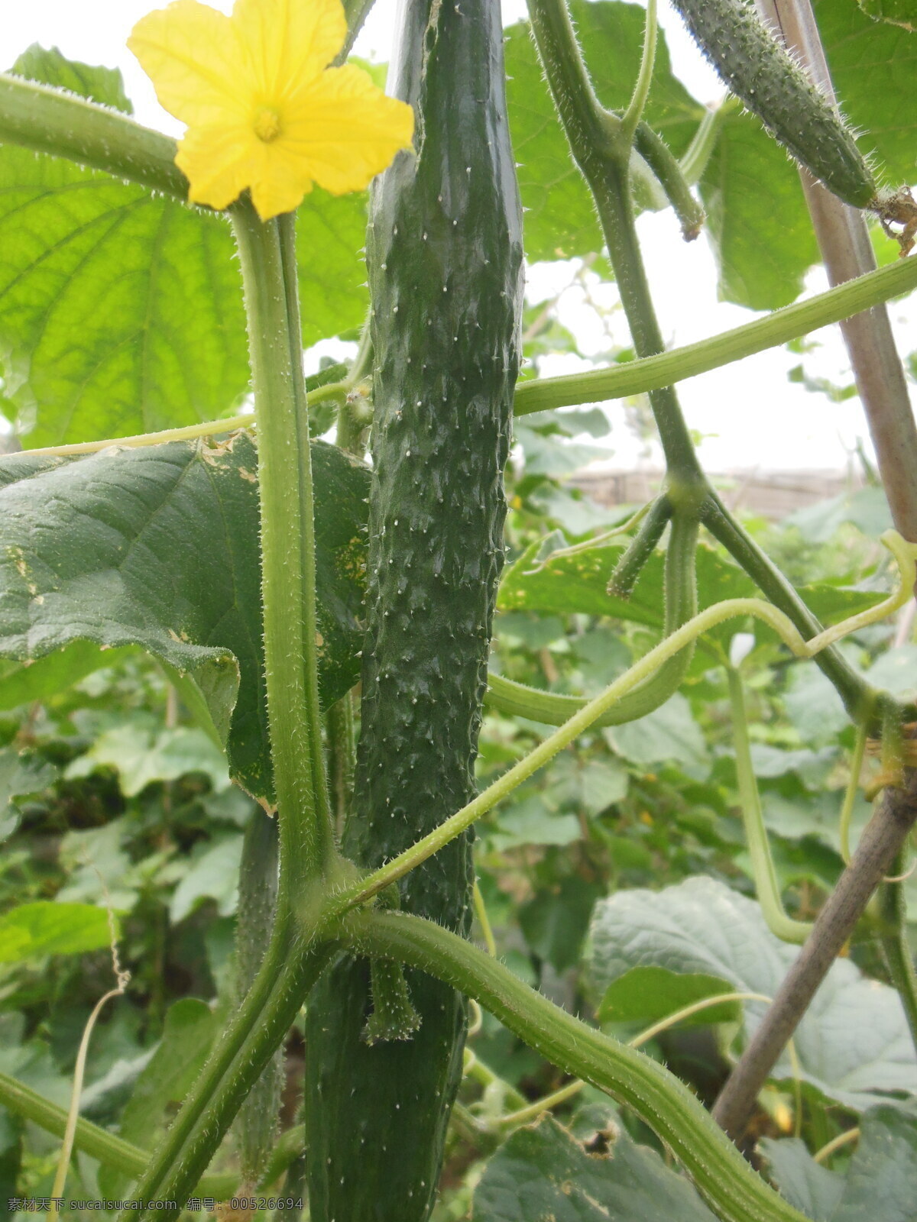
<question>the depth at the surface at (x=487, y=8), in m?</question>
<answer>0.306 metres.</answer>
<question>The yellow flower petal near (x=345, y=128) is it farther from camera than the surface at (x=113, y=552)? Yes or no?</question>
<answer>No.</answer>
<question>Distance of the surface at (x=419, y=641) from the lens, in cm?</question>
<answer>30.3 centimetres.</answer>
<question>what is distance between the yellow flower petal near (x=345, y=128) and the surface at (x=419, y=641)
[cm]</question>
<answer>12.2 centimetres.</answer>
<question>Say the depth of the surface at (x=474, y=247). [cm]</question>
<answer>30.0 centimetres.</answer>
